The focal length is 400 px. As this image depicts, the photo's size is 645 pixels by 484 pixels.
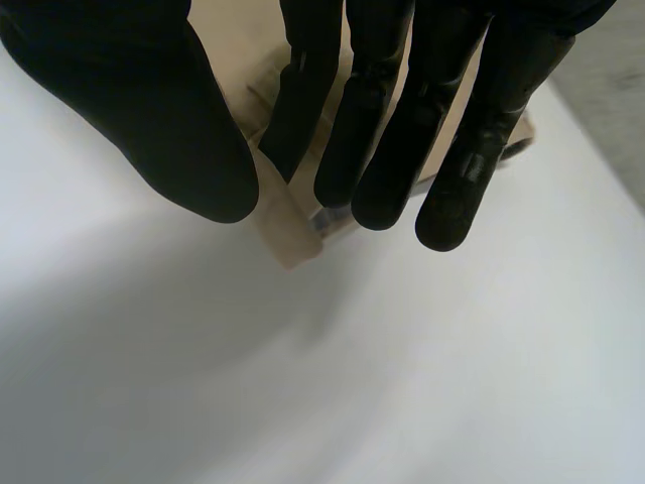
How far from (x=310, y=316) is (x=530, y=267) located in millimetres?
241

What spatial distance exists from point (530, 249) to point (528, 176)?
0.291 feet

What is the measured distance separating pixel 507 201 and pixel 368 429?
0.270 meters

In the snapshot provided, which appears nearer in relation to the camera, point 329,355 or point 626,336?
point 329,355

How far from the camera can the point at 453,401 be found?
32.5 centimetres

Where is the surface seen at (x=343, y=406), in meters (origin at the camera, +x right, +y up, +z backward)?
(0.018, -0.124, -0.292)

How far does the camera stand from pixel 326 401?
28.8 centimetres

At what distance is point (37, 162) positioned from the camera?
269 mm

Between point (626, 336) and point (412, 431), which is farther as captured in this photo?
point (626, 336)

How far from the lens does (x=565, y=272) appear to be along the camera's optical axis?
413 mm

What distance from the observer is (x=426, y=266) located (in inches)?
14.06

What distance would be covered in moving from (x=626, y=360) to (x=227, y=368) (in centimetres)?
41.2

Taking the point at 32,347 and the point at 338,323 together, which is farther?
the point at 338,323

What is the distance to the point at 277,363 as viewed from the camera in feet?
0.937

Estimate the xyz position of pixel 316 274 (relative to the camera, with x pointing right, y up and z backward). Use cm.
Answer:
(-0.2, -2.9, -31.7)

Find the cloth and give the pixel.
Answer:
[287, 227]

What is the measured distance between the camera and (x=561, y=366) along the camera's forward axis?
0.379m

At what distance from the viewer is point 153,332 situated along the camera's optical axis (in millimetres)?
264
